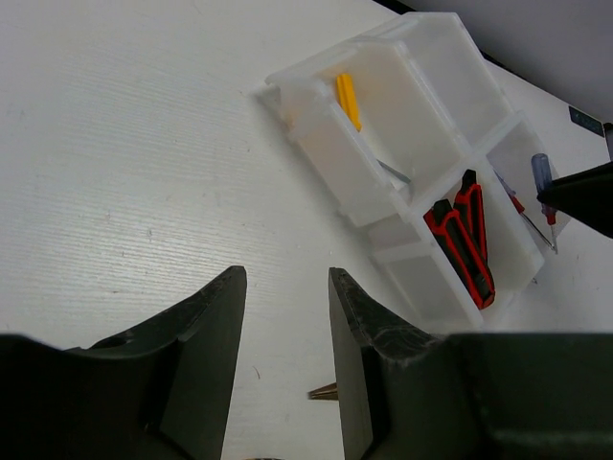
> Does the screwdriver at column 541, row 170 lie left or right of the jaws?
right
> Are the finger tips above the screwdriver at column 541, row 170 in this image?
no
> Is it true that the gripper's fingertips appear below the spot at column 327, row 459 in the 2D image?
no
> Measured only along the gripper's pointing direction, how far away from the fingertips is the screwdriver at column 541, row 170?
22.9 cm
